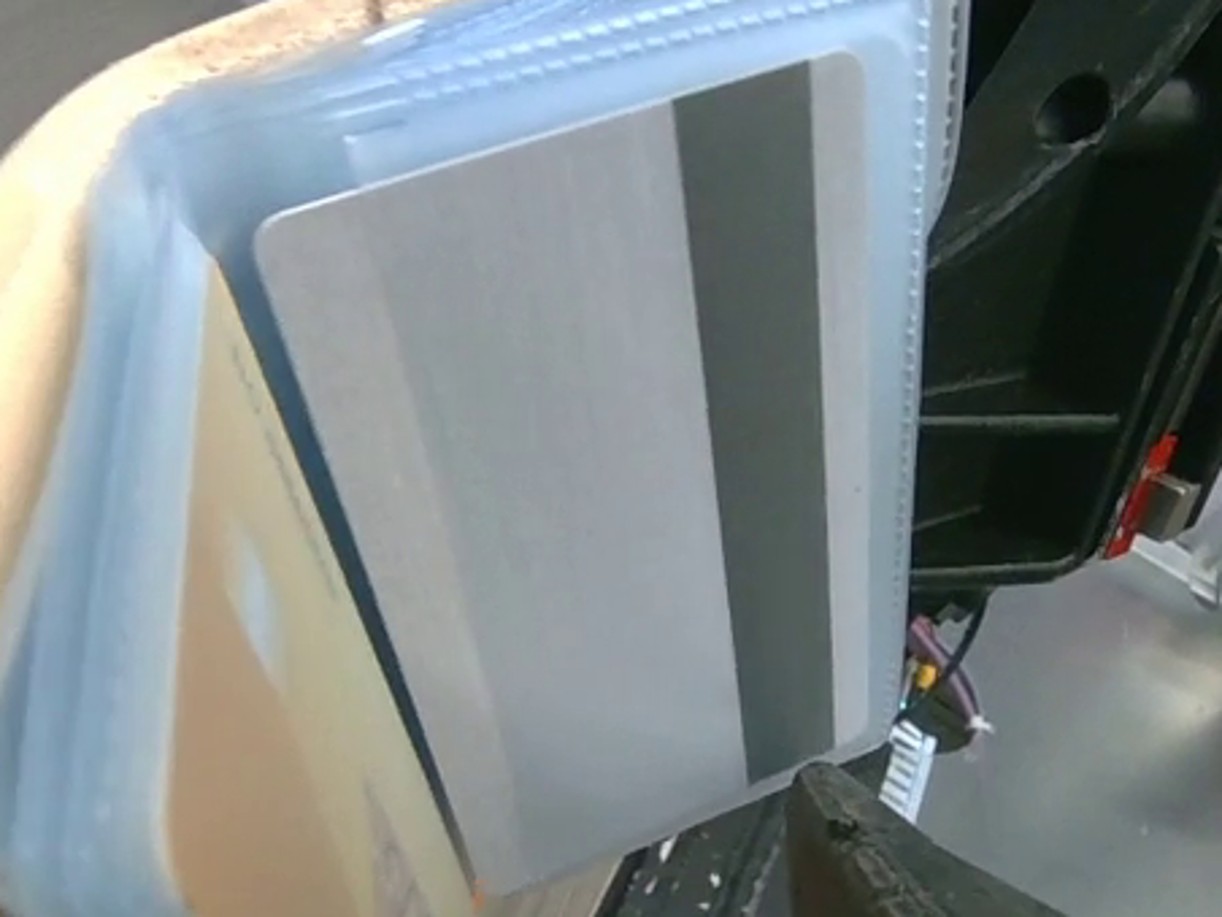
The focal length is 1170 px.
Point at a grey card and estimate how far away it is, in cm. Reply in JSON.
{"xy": [571, 307], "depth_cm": 9.3}
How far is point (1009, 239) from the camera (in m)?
0.14
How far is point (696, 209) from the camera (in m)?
0.09
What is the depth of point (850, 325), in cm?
10.4
